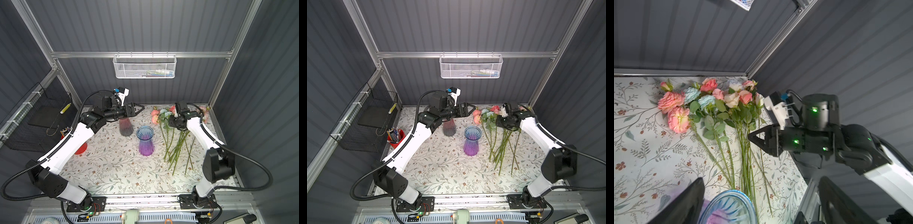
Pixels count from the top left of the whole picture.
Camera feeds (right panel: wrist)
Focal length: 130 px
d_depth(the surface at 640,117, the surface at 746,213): 129 millimeters.
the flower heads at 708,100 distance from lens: 457 millimeters.
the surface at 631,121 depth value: 334 millimeters.
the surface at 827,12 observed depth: 555 millimeters.
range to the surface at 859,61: 524 millimeters.
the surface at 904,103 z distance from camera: 475 millimeters.
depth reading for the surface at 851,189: 640 millimeters.
